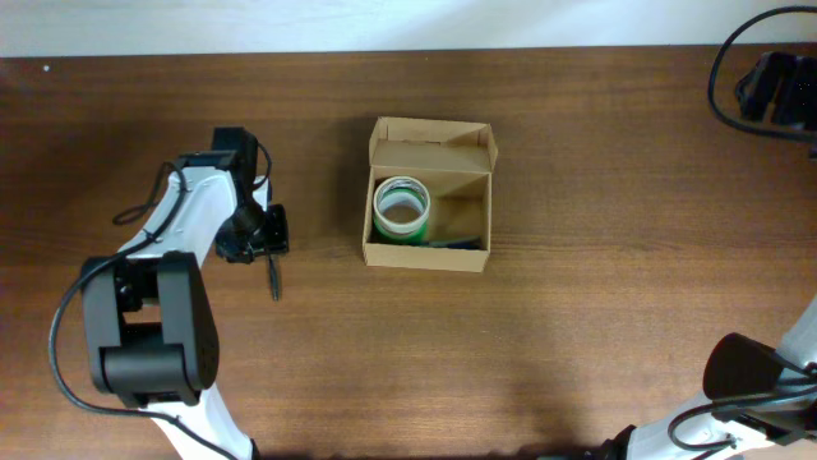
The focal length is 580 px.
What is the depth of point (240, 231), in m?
0.785
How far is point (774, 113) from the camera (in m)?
0.569
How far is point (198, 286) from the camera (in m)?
0.501
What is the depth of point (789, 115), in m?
0.562
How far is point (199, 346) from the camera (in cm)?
49.8
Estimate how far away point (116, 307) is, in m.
0.483
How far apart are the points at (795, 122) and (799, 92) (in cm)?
2.8
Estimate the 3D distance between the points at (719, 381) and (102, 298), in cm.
52.5
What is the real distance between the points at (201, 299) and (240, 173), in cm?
21.4
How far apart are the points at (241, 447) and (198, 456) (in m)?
0.071
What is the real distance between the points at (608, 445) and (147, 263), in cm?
57.0
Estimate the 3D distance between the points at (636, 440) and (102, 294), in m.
0.584
